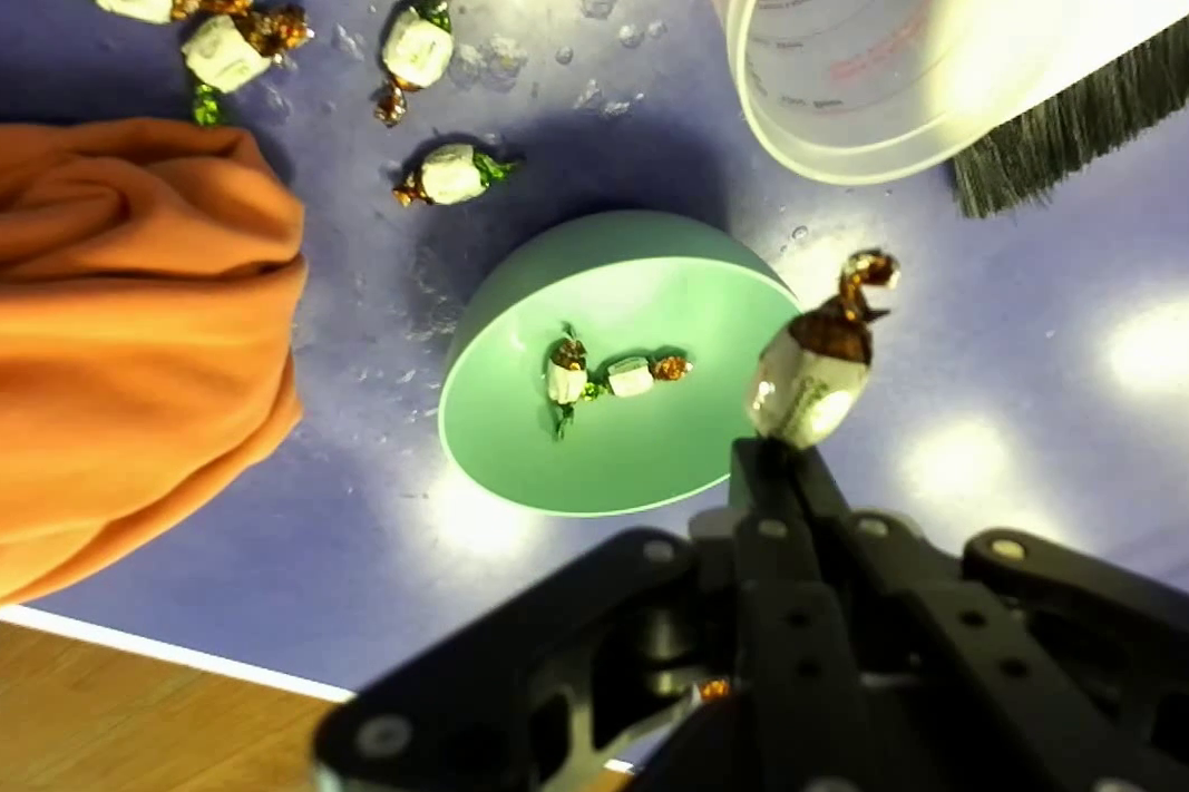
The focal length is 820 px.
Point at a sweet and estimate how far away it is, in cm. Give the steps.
Pixel: (811, 385)
Edges: (767, 436), (892, 258)
Span in pixels = sqrt((892 - 767)^2 + (436 - 258)^2) = 218 px
Physical span: about 3.9 cm
Depth = focal length * physical span / span in pixels = 820 * 3.9 / 218 = 14.7 cm
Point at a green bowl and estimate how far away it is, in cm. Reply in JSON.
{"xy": [617, 473], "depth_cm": 42.9}
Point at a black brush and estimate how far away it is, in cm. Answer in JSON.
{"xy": [1117, 110], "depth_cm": 37.1}
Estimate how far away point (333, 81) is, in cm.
29.4
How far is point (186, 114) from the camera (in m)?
0.291
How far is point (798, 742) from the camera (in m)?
0.075
